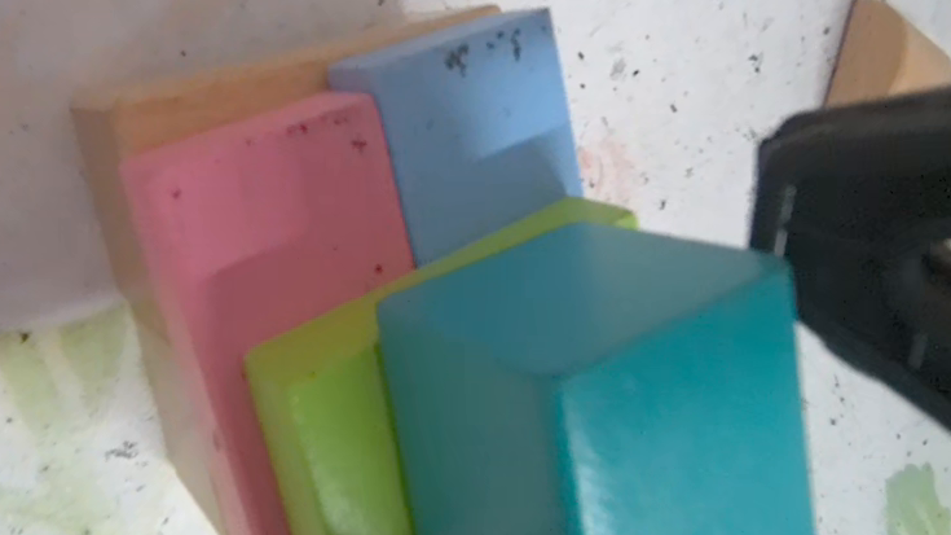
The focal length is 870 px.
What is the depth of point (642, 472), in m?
0.071
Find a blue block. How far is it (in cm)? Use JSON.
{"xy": [586, 365], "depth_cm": 6.8}
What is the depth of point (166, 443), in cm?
14.1
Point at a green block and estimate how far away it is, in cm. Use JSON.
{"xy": [318, 393], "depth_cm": 9.0}
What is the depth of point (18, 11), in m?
0.125
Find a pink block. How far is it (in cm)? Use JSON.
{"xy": [267, 204], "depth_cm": 9.9}
